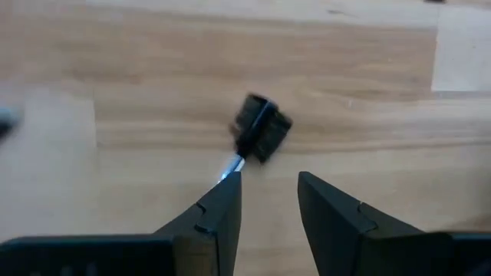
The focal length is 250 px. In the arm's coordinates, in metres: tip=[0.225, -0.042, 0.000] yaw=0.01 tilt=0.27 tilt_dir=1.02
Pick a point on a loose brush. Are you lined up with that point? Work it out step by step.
Loose brush: at (257, 131)
Where the gripper would land: (266, 170)
Error right in the picture: about -0.006 m
Error up in the picture: about 0.020 m
Picture right, in the arm's axes = (cos(yaw), sin(yaw)) = (cos(0.01), sin(0.01)) = (1.000, 0.010)
Picture up, in the arm's axes = (-sin(yaw), cos(yaw)) = (-0.010, 1.000)
Move = error right * picture right + error up * picture up = -0.006 * (1.000, 0.010) + 0.020 * (-0.010, 1.000) = (-0.006, 0.020) m
Target = tip + move = (0.225, -0.042) + (-0.006, 0.020) = (0.219, -0.022) m
Length of the move = sqrt((-0.006)^2 + 0.020^2) = 0.021 m
Lined up (within 0.02 m)? 0.021 >= 0.02, so no
